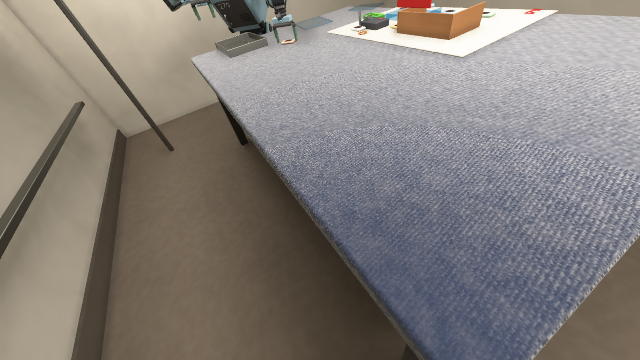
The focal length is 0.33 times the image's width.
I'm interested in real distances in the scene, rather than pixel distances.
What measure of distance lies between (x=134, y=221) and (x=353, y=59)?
176.9 cm

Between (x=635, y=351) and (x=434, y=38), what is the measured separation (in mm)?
1324

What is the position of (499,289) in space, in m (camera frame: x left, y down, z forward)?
(-0.238, 0.145, 0.308)

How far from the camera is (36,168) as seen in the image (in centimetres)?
106.0

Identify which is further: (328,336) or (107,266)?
(107,266)

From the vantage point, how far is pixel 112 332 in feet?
3.609

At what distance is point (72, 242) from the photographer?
48.52 inches

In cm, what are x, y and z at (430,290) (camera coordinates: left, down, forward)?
(-15.3, 15.3, 32.1)

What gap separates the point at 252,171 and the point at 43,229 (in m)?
1.099

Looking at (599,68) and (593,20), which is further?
(593,20)

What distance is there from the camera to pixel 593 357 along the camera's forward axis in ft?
2.514

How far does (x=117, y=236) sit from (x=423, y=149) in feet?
6.360

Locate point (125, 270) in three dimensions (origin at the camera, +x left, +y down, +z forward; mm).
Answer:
(1123, 522, 1342)

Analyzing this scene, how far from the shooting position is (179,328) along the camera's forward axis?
106.0 centimetres

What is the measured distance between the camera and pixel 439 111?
2.063ft

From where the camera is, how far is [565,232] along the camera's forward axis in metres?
0.345

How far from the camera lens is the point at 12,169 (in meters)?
1.127

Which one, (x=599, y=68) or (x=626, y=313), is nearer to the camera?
(x=599, y=68)

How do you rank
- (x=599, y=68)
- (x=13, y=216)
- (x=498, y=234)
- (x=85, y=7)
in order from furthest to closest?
(x=85, y=7), (x=13, y=216), (x=599, y=68), (x=498, y=234)

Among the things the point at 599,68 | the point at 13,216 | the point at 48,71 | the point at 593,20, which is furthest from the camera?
the point at 48,71

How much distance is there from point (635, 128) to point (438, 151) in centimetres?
37.4

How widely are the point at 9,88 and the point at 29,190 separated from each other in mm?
1008

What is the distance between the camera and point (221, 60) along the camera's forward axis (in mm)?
1439
